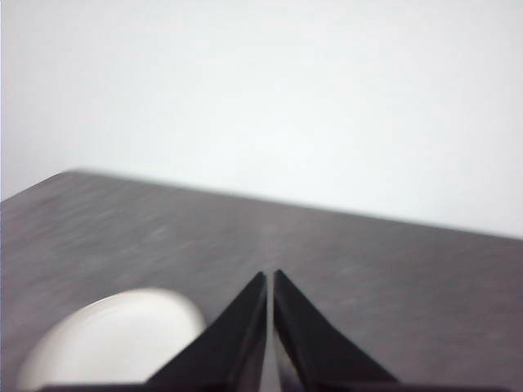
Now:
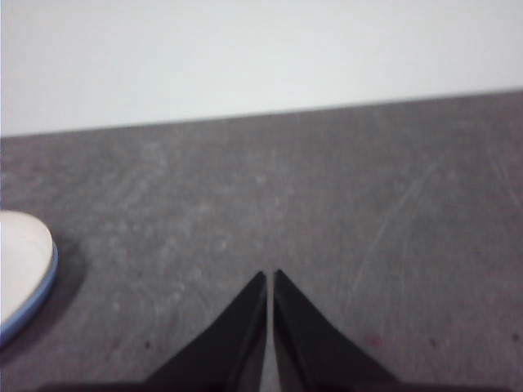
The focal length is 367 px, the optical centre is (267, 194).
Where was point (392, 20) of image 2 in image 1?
[504, 172]
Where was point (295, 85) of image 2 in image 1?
[400, 201]
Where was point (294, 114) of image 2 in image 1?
[393, 224]
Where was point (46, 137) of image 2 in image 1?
[190, 193]
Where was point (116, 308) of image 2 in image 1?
out of view
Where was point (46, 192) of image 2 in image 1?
[192, 260]
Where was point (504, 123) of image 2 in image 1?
out of view
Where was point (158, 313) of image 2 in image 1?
out of view
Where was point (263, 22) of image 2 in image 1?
[384, 150]
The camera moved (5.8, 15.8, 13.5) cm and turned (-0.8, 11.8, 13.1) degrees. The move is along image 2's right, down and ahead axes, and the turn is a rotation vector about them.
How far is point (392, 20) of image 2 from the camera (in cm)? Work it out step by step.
In image 1: (504, 172)
Lens distortion: small
Corrected for the turn = (504, 172) rotated by (0.8, -11.8, -13.1) degrees = (399, 129)
Shift in y = 129 - 20 = 109 px
Pixels from centre = 129 - 194 = -65 px
Depth = (focal length * move down - pixels from centre * move ahead) / shift = (367 * 15.8 - (-65) * 13.5) / 109 = (5798.6 - (-877.5)) / 109 = 6676.1 / 109 = 61.2 cm
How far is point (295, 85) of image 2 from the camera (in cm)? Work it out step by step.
In image 1: (400, 201)
Lens distortion: small
Corrected for the turn = (400, 201) rotated by (0.8, -11.8, -13.1) degrees = (318, 175)
Shift in y = 175 - 85 = 90 px
Pixels from centre = 175 - 194 = -19 px
Depth = (focal length * move down - pixels from centre * move ahead) / shift = (367 * 15.8 - (-19) * 13.5) / 90 = (5798.6 - (-256.5)) / 90 = 6055.1 / 90 = 67.3 cm
